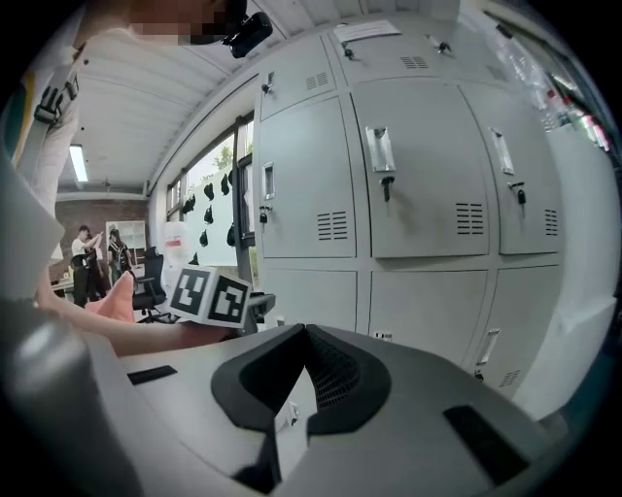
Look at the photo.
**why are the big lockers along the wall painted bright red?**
They're not red, they're light grey

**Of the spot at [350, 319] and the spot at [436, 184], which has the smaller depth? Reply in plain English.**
The spot at [436, 184] is closer.

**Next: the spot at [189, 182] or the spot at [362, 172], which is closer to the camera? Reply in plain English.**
The spot at [362, 172] is the nearer one.

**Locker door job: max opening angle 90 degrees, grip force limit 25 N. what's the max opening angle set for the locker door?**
The max opening angle is set to 90 degrees.

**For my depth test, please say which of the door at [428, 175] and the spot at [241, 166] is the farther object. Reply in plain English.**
That would be the spot at [241, 166].

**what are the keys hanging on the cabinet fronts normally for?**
Locking and unlocking the doors

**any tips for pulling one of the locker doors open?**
Unlock first, then pull gently, don't bend the key

